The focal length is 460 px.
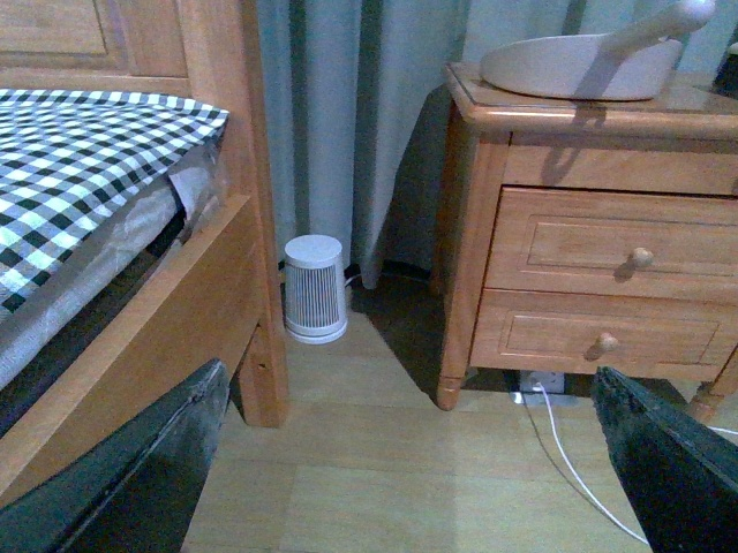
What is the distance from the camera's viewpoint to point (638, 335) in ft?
2.112

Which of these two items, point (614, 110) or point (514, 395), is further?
point (514, 395)

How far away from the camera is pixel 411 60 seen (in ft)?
2.723

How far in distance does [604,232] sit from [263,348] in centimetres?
47.1

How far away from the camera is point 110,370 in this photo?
0.872 ft

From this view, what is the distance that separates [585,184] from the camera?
0.535m

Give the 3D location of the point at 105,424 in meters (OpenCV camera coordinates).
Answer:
(-0.155, 0.083, 0.268)

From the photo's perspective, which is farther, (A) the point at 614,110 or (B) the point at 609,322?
(B) the point at 609,322

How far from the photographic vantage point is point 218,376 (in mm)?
96

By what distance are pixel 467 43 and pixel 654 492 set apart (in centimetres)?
85.6

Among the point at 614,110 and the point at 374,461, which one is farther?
the point at 374,461

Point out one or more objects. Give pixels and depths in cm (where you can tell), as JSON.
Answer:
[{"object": "white cable", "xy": [571, 469]}, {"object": "black-and-white checked cover", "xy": [82, 160], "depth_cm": 31.0}]

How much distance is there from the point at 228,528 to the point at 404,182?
2.290 ft

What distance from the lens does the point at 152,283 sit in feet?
1.133

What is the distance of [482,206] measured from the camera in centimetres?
56.2

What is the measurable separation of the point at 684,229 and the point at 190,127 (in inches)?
22.43

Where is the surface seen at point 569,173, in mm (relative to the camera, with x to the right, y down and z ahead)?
(233, -127, 531)

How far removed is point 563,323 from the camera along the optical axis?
646mm
